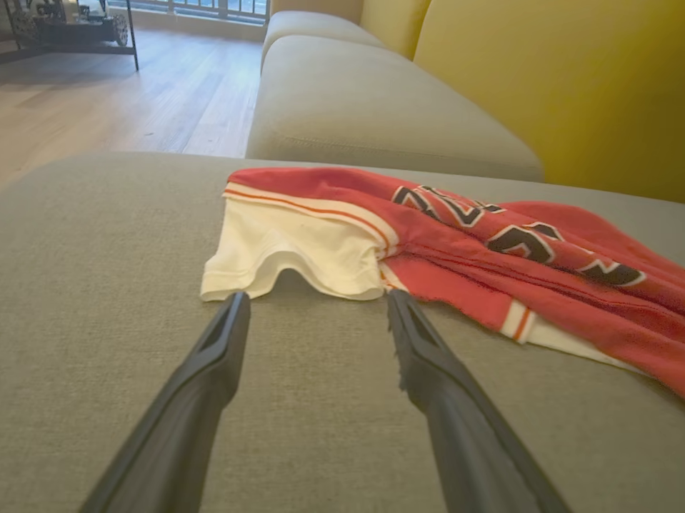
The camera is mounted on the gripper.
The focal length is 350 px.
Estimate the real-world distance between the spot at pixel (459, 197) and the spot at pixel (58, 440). The spot at pixel (58, 440) lies at a distance from the spot at pixel (459, 197) of about 29 cm.
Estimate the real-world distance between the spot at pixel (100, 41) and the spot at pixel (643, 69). The spot at pixel (643, 69) lies at a distance from the spot at pixel (100, 41) of about 276 cm.
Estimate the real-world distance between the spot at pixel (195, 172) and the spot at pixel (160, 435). The spot at pixel (160, 435) lies at a distance from the spot at pixel (195, 172) of about 33 cm.
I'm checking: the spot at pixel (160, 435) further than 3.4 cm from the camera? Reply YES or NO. YES.
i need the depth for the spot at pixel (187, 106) The spot at pixel (187, 106) is at a depth of 160 cm.
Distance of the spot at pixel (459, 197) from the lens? The range from the camera to the spot at pixel (459, 197) is 28 cm.
